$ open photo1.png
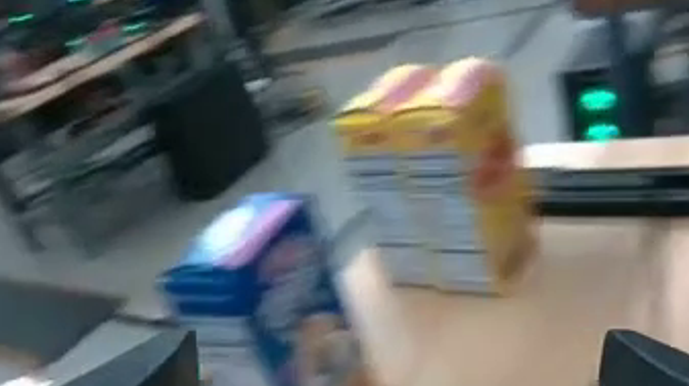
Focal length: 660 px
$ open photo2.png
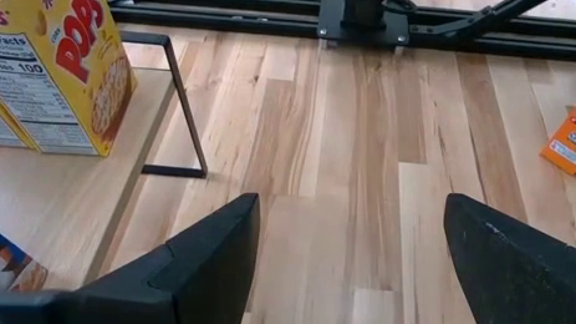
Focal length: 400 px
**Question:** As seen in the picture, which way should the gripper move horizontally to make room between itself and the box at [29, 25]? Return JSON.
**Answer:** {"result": "right"}

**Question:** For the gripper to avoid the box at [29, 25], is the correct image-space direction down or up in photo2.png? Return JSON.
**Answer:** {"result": "down"}

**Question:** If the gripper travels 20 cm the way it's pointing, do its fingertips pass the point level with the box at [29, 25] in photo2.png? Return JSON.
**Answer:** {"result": true}

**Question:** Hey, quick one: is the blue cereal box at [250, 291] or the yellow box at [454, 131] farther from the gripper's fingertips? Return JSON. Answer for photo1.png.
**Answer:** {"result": "yellow box"}

